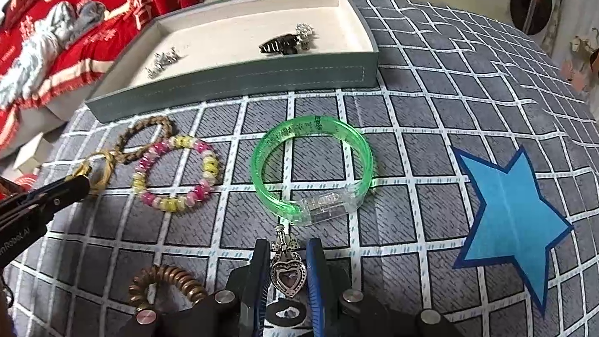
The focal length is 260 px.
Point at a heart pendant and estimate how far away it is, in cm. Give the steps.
Location: (287, 274)
Edge pixels: (279, 260), (300, 290)
Span in the image = √((300 − 279)² + (290 − 260)²) = 37 px
Actual span ≈ 1.9 cm
Distance = focal length × actual span / span in the image = 260 × 1.9 / 37 = 13.4 cm
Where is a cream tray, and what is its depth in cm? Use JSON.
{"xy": [217, 39], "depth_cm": 28.4}
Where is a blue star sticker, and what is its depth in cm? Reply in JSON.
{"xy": [506, 217], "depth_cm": 12.6}
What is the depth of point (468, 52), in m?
0.226
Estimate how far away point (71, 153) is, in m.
0.219
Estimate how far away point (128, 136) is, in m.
0.208
